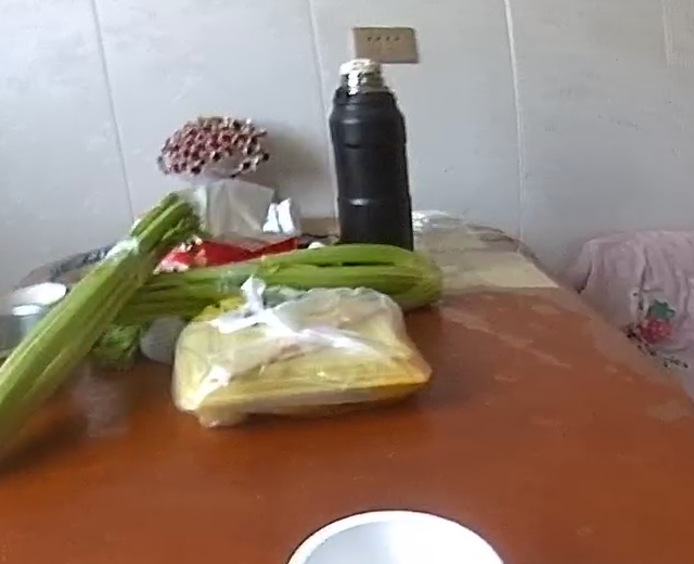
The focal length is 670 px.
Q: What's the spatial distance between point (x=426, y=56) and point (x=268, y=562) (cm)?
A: roughly 110.7cm
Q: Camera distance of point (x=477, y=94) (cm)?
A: About 130.8cm.
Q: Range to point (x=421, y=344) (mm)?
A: 704mm from the camera.
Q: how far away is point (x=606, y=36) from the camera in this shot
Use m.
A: 1.307m, roughly.
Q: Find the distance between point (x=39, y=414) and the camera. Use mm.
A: 578mm.
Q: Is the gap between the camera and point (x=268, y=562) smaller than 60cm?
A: yes
